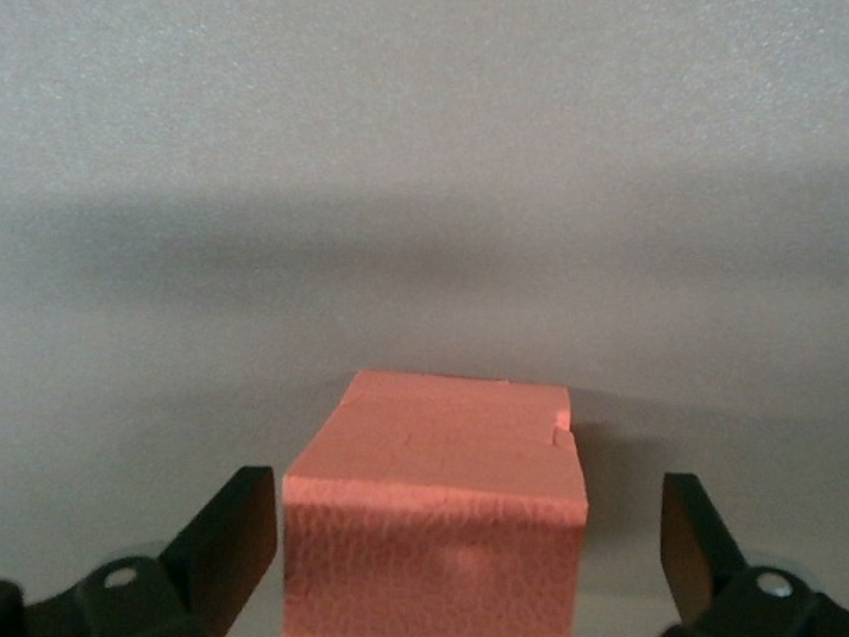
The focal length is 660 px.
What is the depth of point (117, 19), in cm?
16.7
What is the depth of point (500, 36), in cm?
16.5
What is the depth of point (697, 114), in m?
0.166
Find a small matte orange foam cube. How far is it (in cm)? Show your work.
Pixel: (434, 504)
Endpoints: (285, 515), (585, 518)
Size in the image = sqrt((585 - 285)^2 + (518 - 515)^2) = 300 px
Actual size: about 5.4 cm
Depth = focal length * actual size / size in the image = 660 * 5.4 / 300 = 11.9 cm
